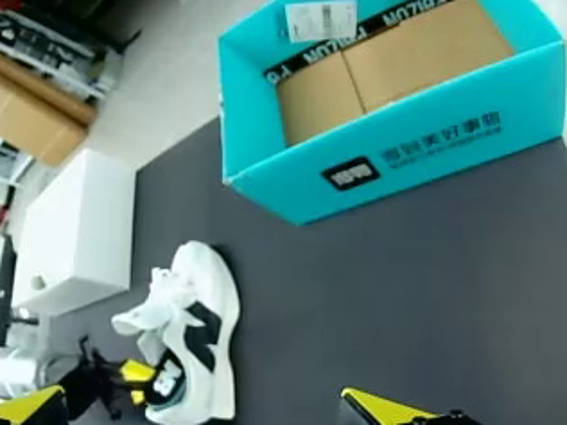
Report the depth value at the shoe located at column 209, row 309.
52.1 cm

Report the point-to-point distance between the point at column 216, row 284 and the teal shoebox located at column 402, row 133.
33.3 cm

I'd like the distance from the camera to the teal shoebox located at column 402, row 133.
36.9 cm

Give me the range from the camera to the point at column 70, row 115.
313.9 cm

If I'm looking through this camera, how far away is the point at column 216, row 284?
53.8 cm

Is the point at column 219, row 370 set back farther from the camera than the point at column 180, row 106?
No

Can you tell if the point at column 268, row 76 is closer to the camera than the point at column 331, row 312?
No

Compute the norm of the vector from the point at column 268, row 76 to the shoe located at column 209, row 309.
40.6 cm

